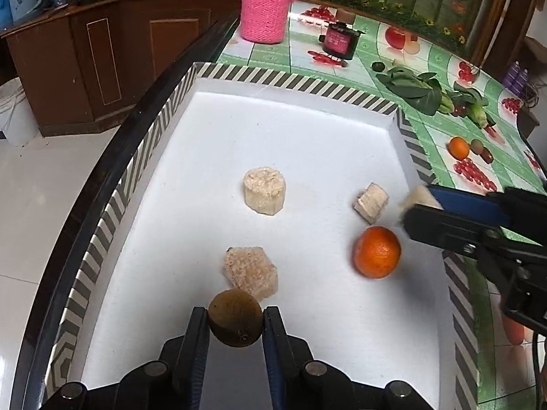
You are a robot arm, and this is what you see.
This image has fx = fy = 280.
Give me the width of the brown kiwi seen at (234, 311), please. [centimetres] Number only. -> 2
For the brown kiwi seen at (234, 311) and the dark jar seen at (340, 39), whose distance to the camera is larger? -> dark jar
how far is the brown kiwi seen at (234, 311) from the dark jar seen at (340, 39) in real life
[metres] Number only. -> 0.47
